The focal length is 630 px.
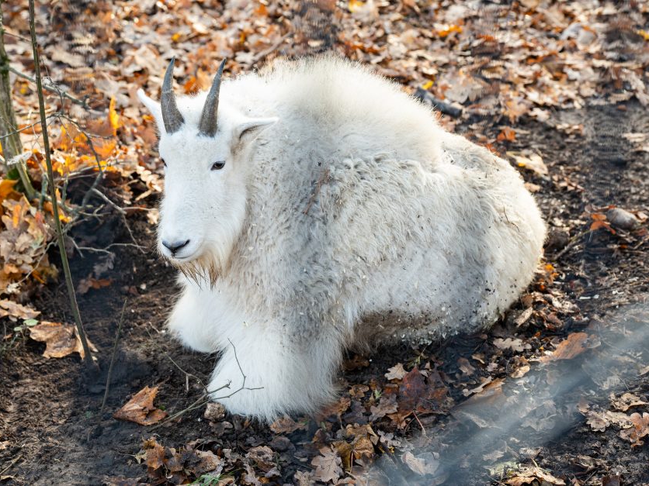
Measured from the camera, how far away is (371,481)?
3594 mm

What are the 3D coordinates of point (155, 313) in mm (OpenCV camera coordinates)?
(-1383, 579, 5126)

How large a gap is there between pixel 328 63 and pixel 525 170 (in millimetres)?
2627

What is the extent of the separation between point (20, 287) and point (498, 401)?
145 inches

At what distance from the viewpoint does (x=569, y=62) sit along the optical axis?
789 centimetres

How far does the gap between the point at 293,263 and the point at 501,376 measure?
5.27 feet

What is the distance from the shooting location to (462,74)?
7.48 m

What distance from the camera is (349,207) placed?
4.18m

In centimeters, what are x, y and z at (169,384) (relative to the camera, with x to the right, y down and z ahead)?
(-110, 100, 443)

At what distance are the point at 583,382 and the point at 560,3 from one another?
6.77 meters

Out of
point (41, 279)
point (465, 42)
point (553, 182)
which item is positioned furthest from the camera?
point (465, 42)

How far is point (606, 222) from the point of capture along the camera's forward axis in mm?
5483

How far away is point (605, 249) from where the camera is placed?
531cm

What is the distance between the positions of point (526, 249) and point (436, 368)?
115cm

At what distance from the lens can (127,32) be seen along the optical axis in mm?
8053

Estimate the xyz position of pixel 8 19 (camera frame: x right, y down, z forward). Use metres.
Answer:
(-4.00, -2.83, 7.88)

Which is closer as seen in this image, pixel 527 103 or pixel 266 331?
pixel 266 331

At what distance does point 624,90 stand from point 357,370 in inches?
201

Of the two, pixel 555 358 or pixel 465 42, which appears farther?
pixel 465 42

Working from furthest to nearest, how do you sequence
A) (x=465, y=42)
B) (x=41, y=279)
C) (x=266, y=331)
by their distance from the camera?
1. (x=465, y=42)
2. (x=41, y=279)
3. (x=266, y=331)

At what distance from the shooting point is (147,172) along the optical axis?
5.94 metres

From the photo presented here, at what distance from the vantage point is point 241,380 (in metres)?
4.22

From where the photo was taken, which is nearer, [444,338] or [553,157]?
[444,338]
